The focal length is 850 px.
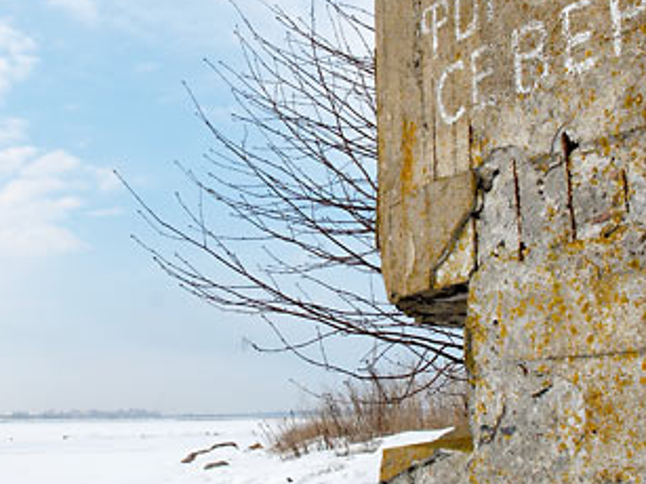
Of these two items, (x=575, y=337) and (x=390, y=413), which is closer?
(x=575, y=337)

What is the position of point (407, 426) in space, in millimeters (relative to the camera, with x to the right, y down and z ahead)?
(918, 1995, 9395)

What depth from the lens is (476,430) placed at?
1.83 meters

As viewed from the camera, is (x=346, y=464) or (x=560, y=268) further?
(x=346, y=464)

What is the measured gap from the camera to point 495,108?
6.11 feet

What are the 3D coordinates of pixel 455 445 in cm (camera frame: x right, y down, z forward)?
(30, 45, 194)

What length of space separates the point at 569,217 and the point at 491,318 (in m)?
0.28

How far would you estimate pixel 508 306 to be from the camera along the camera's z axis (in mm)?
1796

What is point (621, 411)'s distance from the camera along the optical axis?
5.19 ft

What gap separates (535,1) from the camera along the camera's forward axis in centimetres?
180

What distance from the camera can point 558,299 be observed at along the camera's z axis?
1703 mm

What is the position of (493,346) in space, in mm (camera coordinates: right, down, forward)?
(361, 219, 1822)

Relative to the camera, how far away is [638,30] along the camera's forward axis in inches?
63.9

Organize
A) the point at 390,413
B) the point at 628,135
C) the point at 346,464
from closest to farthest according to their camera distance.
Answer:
the point at 628,135 → the point at 346,464 → the point at 390,413

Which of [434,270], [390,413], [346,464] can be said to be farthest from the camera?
[390,413]

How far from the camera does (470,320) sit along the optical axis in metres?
1.88

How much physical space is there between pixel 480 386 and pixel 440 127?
59 cm

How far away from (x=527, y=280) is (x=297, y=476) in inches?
250

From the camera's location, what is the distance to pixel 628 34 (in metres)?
1.64

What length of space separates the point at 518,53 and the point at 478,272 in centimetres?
48

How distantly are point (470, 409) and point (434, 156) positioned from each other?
1.89 ft

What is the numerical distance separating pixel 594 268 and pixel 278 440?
36.8 feet

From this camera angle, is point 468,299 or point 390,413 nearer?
point 468,299
